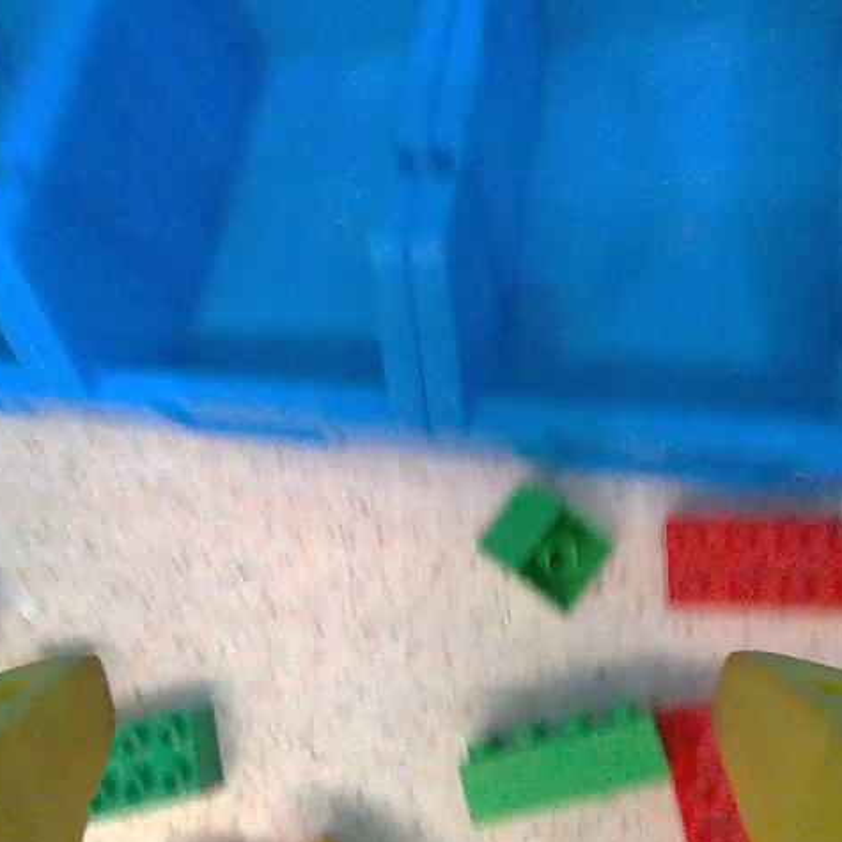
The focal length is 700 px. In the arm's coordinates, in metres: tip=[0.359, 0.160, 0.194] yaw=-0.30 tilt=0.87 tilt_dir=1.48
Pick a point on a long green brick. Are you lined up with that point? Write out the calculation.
Long green brick: pixel (562, 766)
Going straight down, the gripper lands at: (526, 702)
Error right in the image ≈ 0.013 m
Error up in the image ≈ -0.020 m
Image right, in the arm's axes = (cos(yaw), sin(yaw)) = (cos(-0.30), sin(-0.30)) = (0.955, -0.296)
Image up, in the arm's axes = (-sin(yaw), cos(yaw)) = (0.296, 0.955)
Move = error right * image right + error up * image up = 0.013 * (0.955, -0.296) + (-0.020) * (0.296, 0.955) = (0.006, -0.023) m
New position = tip + move = (0.359, 0.160) + (0.006, -0.023) = (0.365, 0.137) m
Distance to move = sqrt(0.006^2 + (-0.023)^2) = 0.024 m
Lined up (within 0.02 m)? 0.024 >= 0.02, so no
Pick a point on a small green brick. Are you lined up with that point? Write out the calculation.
Small green brick: pixel (545, 543)
Going straight down, the gripper lands at: (526, 702)
Error right in the image ≈ 0.012 m
Error up in the image ≈ 0.053 m
Image right, in the arm's axes = (cos(yaw), sin(yaw)) = (cos(-0.30), sin(-0.30)) = (0.955, -0.296)
Image up, in the arm's axes = (-sin(yaw), cos(yaw)) = (0.296, 0.955)
Move = error right * image right + error up * image up = 0.012 * (0.955, -0.296) + 0.053 * (0.296, 0.955) = (0.027, 0.047) m
New position = tip + move = (0.359, 0.160) + (0.027, 0.047) = (0.386, 0.207) m
Distance to move = sqrt(0.027^2 + 0.047^2) = 0.054 m
Lined up (within 0.02 m)? 0.054 >= 0.02, so no
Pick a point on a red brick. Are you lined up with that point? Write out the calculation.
Red brick: pixel (771, 562)
Going straight down, the gripper lands at: (526, 702)
Error right in the image ≈ 0.086 m
Error up in the image ≈ 0.042 m
Image right, in the arm's axes = (cos(yaw), sin(yaw)) = (cos(-0.30), sin(-0.30)) = (0.955, -0.296)
Image up, in the arm's axes = (-sin(yaw), cos(yaw)) = (0.296, 0.955)
Move = error right * image right + error up * image up = 0.086 * (0.955, -0.296) + 0.042 * (0.296, 0.955) = (0.095, 0.015) m
New position = tip + move = (0.359, 0.160) + (0.095, 0.015) = (0.454, 0.175) m
Distance to move = sqrt(0.095^2 + 0.015^2) = 0.096 m
Lined up (within 0.02 m)? 0.096 >= 0.02, so no
